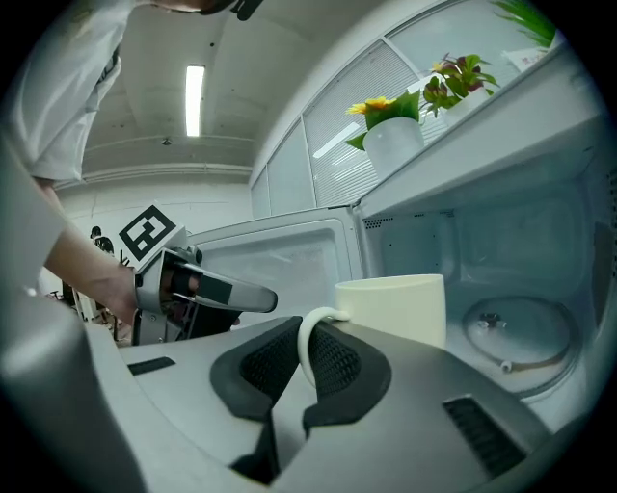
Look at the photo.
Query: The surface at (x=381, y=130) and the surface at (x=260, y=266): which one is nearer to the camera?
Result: the surface at (x=381, y=130)
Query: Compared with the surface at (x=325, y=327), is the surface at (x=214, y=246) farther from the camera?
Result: yes
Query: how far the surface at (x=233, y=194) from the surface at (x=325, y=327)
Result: about 346.6 centimeters
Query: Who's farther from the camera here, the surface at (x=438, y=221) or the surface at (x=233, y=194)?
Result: the surface at (x=233, y=194)
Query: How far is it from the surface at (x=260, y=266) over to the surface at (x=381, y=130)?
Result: about 29.9 centimeters
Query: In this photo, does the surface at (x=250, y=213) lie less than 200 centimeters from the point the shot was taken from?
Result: no
